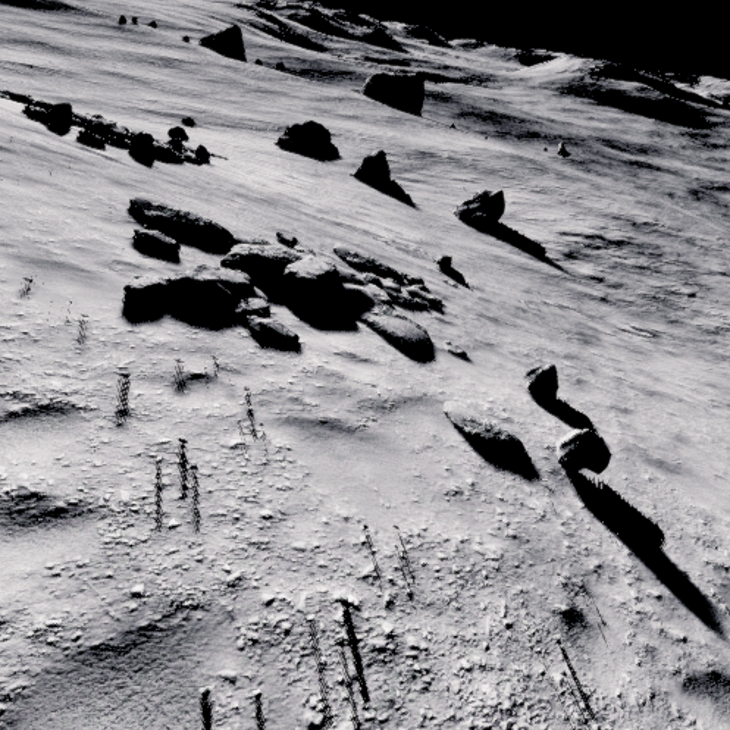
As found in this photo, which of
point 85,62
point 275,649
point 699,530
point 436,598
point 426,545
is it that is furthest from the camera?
point 85,62

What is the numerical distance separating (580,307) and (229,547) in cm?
1744

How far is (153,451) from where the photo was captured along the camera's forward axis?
3.91 meters

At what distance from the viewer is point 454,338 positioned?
31.9 ft

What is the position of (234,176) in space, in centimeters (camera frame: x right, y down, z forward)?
(-488, -715, 1795)

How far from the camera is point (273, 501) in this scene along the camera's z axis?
3814mm

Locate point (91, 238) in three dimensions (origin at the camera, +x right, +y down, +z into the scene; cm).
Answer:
(-404, -190, 729)

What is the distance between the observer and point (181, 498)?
3570 millimetres

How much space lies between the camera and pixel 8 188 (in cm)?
801

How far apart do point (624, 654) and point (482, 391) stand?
419 centimetres

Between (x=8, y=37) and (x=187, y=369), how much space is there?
299 feet

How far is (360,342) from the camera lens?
24.5 ft

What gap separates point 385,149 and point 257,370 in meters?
46.6

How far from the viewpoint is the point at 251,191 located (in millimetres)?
16026

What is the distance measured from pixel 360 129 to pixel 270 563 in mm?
59035

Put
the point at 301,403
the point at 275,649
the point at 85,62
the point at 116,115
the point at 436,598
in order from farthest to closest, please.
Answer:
the point at 85,62 → the point at 116,115 → the point at 301,403 → the point at 436,598 → the point at 275,649

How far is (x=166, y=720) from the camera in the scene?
2.40 metres

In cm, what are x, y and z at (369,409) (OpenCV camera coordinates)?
(7, 51, 557)

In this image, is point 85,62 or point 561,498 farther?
point 85,62

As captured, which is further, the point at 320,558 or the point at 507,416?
the point at 507,416

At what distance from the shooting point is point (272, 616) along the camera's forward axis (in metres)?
3.02

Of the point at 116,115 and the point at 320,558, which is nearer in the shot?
the point at 320,558

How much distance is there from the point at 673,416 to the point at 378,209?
1653cm
